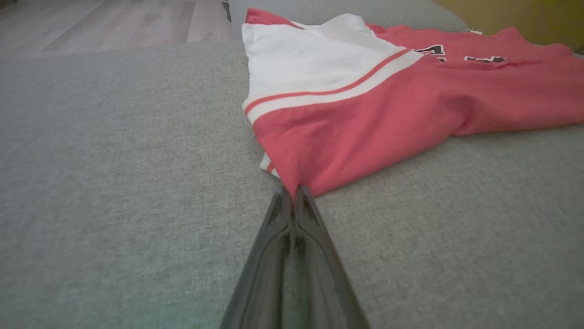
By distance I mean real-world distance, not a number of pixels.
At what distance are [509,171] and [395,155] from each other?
0.071 metres

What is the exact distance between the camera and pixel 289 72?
15.0 centimetres

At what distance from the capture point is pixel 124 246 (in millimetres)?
84

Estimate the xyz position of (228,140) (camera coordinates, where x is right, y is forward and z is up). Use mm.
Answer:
(-35, 123, 19)

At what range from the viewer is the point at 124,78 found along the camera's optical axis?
16.8cm

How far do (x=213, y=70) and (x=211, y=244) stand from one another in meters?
0.149

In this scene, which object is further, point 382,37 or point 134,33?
point 134,33

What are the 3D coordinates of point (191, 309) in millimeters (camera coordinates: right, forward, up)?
(-34, 73, -46)

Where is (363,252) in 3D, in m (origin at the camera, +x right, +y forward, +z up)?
(0.028, 0.088, -0.031)

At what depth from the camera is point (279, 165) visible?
0.337 feet

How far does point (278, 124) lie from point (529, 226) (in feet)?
0.426

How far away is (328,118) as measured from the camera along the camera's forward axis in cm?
11.8

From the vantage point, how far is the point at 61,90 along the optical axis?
0.513 feet

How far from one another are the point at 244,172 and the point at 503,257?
12.0cm

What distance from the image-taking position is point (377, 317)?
0.247 feet

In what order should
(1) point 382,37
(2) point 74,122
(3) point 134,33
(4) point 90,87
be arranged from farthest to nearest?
(3) point 134,33, (1) point 382,37, (4) point 90,87, (2) point 74,122

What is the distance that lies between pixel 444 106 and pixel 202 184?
136mm

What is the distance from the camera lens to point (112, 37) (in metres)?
1.162

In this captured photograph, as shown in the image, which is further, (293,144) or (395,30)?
(395,30)

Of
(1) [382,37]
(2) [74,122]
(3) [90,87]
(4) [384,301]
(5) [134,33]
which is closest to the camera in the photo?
(4) [384,301]

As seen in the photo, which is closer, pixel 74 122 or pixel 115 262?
pixel 115 262

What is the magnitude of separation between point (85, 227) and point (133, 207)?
0.019 m

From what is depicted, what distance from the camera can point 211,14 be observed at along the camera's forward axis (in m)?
1.482
